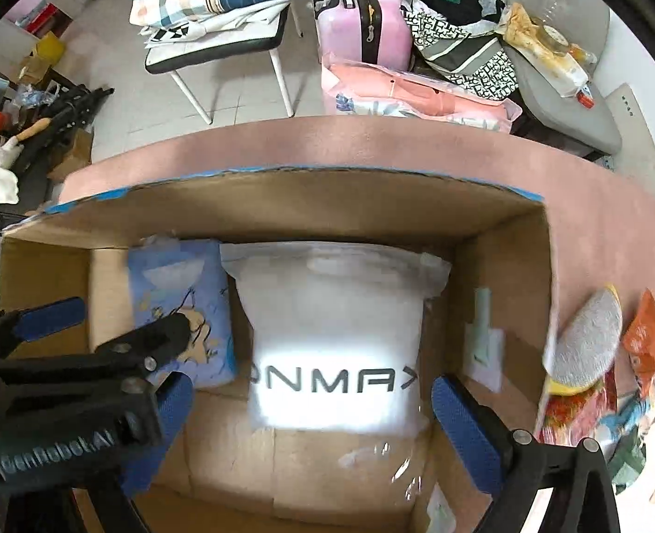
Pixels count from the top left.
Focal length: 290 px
Estimate the distance that separates the point at [125, 374] and the point at [451, 105]. Answer in cm. Reply in plain English. distance from the point at [125, 374] to the point at [451, 105] is roughly 76.5 centimetres
Estimate the distance that separates the point at [446, 387] and the point at [106, 156]. Answer in cm. Reply in plain English. distance from the point at [446, 387] to the point at [106, 156] is roughly 158.3 centimetres
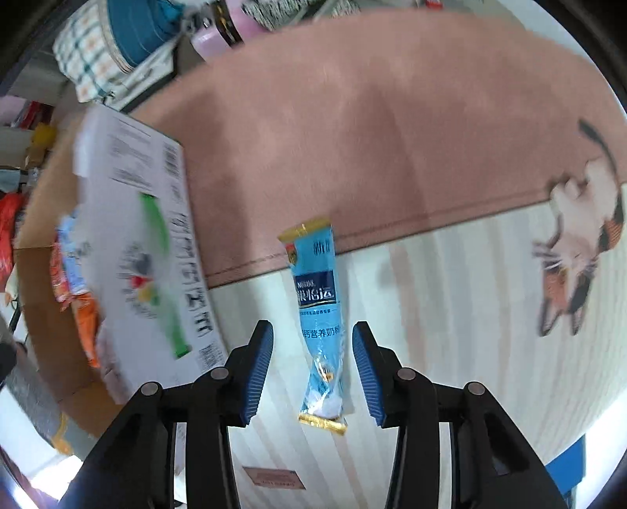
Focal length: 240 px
Estimate the distance that separates the point at [262, 94] and the point at [410, 183]. Answer in cm. Reply in plain English. distance from the point at [262, 94] to the point at [410, 183] is roughly 14.4 centimetres
Estimate the distance that separates the point at [423, 210] and the point at [156, 161]. Answer in cm. Reply in plain English. distance from the point at [423, 210] to the point at [156, 161] is roughly 20.3 centimetres
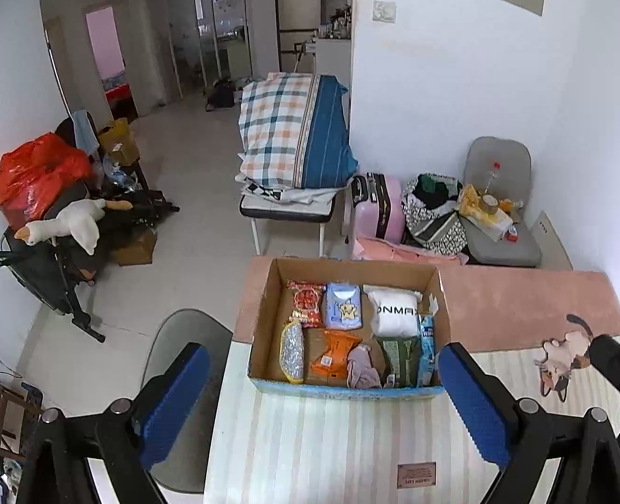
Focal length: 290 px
Estimate the distance that separates the point at [505, 257] and the point at [364, 116]. Answer in cm. Reply in plain English. distance from the point at [505, 257] to the point at [364, 116] is roughly 86.9 centimetres
Estimate the distance that separates the point at [118, 264] and the point at [159, 423]. Answer in cm. Reply in plain English. distance from the point at [118, 264] to the point at [159, 423] is roughly 202.3 centimetres
